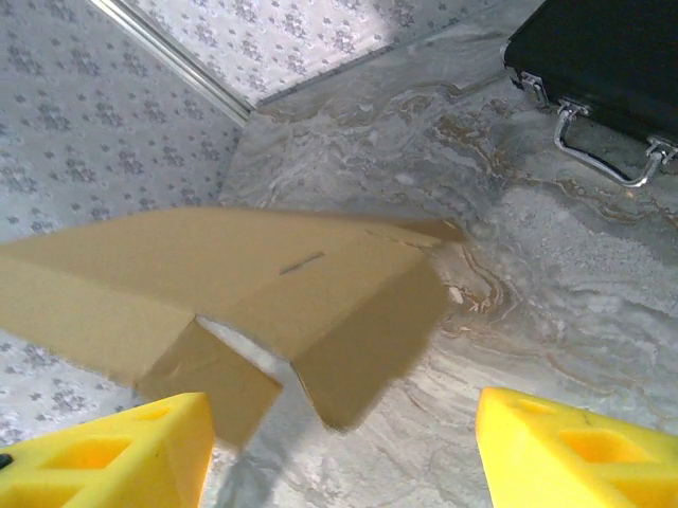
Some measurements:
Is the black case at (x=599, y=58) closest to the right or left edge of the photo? Right.
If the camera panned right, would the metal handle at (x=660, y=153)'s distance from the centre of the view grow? No.
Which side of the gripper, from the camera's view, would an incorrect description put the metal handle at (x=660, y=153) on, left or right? Left.
